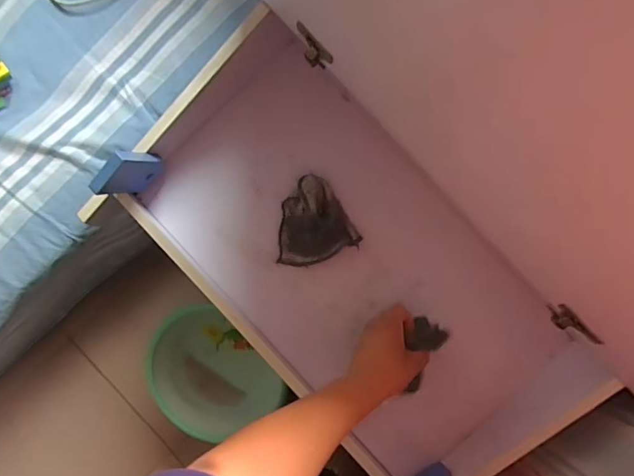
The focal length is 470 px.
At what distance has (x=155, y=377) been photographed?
93.5 centimetres

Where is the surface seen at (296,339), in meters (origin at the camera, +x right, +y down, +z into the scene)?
(-0.032, 0.148, 0.665)

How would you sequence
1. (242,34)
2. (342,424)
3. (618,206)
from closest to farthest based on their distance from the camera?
(342,424) → (618,206) → (242,34)

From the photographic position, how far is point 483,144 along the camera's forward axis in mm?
616

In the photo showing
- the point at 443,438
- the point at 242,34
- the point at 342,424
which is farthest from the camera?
the point at 443,438

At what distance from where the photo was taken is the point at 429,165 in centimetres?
64.1

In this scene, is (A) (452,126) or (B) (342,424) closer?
(B) (342,424)

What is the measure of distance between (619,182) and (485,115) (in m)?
0.164

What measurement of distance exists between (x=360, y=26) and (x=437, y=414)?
529 millimetres

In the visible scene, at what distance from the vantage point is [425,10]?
1.948 ft

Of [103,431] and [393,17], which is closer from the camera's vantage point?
[393,17]

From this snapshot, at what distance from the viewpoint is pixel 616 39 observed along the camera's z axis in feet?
1.695

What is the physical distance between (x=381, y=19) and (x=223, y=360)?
2.329 ft

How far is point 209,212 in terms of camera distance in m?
0.680

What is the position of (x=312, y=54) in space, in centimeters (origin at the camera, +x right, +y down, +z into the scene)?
(-0.8, -20.9, 56.5)

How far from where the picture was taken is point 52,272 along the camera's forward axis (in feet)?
2.670

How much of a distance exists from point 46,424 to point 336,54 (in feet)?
4.013

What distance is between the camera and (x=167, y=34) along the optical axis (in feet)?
2.577

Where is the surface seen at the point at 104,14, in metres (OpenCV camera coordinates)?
(-0.358, -0.371, 0.794)

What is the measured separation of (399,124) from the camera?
2.114 ft

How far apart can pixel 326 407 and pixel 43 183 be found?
63.0 cm

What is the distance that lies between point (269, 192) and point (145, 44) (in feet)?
1.134

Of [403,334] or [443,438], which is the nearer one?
[403,334]
